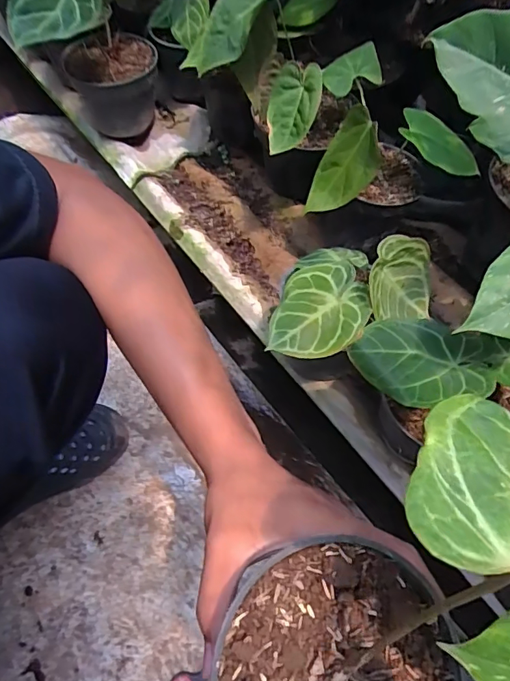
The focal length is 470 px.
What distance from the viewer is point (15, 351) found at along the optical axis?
284 millimetres

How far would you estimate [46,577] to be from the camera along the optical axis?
24.18 inches

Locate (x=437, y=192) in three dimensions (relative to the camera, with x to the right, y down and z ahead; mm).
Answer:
(258, -209, 665)

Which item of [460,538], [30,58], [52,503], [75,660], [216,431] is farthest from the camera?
[30,58]

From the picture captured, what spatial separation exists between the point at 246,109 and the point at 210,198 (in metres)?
0.13

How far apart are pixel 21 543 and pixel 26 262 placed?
48.1cm

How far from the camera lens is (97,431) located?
661mm

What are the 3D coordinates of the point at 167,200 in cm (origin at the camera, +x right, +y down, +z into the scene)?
(-12.9, -20.6, 69.3)

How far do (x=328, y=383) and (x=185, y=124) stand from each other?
0.50 m

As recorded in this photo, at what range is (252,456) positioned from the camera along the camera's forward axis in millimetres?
313

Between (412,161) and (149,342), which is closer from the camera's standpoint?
(149,342)

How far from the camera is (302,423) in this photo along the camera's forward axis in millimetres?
737

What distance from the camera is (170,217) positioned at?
0.67m

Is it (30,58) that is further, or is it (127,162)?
(30,58)

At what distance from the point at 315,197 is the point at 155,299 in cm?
31.3

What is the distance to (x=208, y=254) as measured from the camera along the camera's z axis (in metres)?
0.64

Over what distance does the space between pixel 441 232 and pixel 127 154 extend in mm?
485

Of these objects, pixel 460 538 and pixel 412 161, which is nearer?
pixel 460 538

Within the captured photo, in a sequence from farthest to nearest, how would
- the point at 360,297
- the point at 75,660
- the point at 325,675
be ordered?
the point at 75,660 > the point at 360,297 > the point at 325,675

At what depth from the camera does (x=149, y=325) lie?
331 millimetres

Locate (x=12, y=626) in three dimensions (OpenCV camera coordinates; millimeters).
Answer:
(-304, 358, 589)

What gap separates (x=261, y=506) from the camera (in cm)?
28.5

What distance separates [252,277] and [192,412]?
34.4cm
